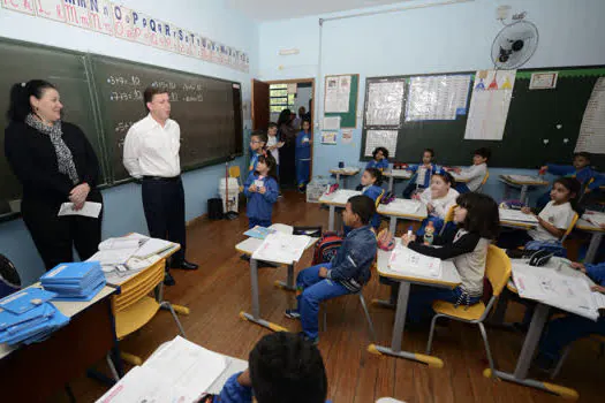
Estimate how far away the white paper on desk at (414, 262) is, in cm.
177.2
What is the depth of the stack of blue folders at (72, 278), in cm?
120.8
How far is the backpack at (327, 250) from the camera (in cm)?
227.3
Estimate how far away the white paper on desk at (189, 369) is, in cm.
95.3
